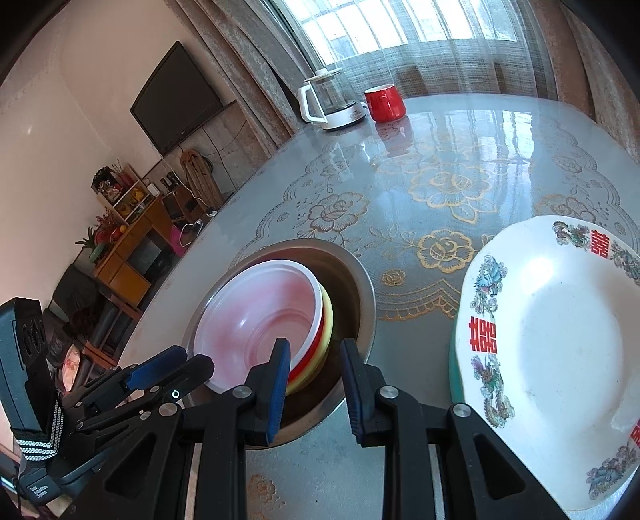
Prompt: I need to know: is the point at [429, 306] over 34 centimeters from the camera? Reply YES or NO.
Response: NO

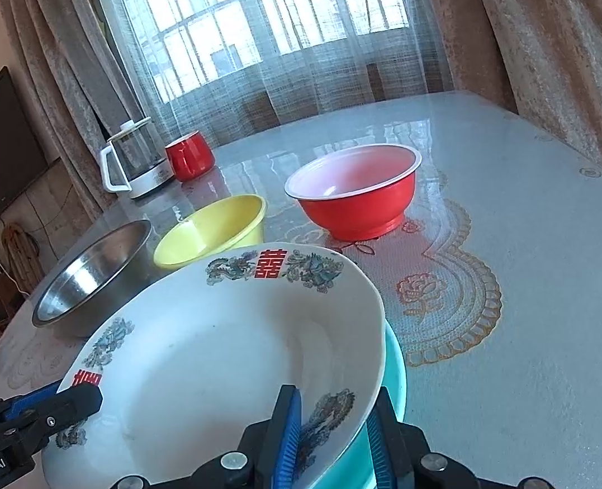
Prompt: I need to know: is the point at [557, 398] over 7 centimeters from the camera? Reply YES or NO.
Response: YES

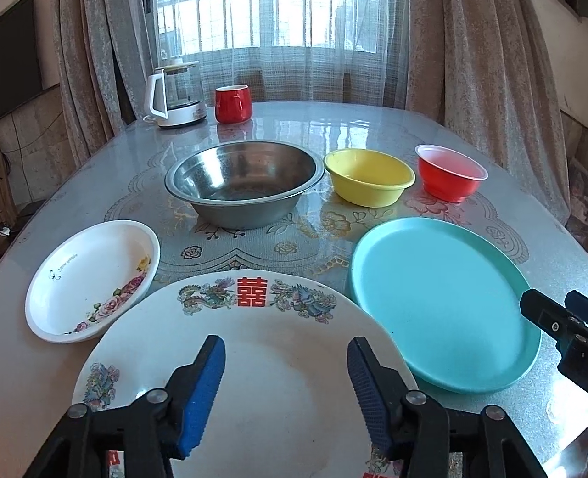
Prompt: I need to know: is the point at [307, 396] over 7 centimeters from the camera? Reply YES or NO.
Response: YES

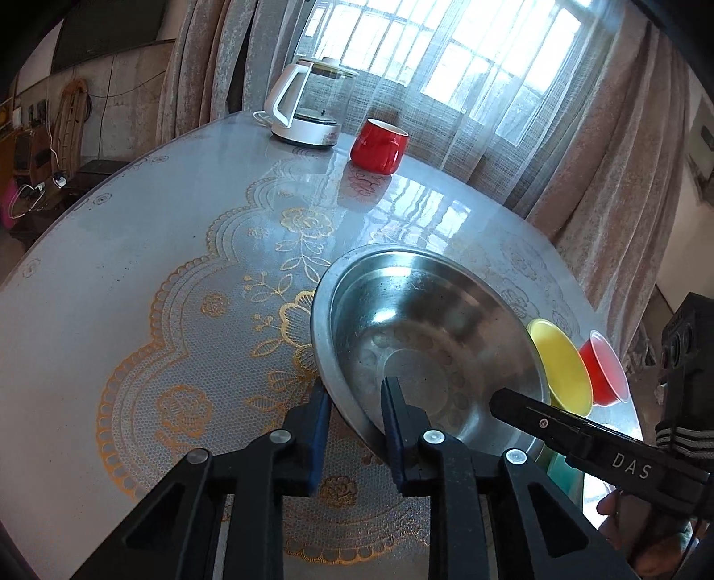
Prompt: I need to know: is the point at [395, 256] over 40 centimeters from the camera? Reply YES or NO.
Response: NO

